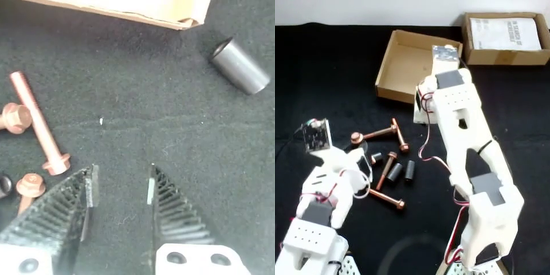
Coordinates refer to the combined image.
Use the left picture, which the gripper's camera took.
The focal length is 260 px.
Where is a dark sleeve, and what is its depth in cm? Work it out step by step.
Pixel: (240, 66)
Endpoints: (217, 46), (261, 90)
Apparent span = sqrt((261 - 217)**2 + (90 - 46)**2) = 62 px
Physical span ~ 3.9 cm
Depth = focal length * physical span / apparent span = 260 * 3.9 / 62 = 16.4 cm
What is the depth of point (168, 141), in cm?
19.2
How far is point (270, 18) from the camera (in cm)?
15.9
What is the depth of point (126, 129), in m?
0.193
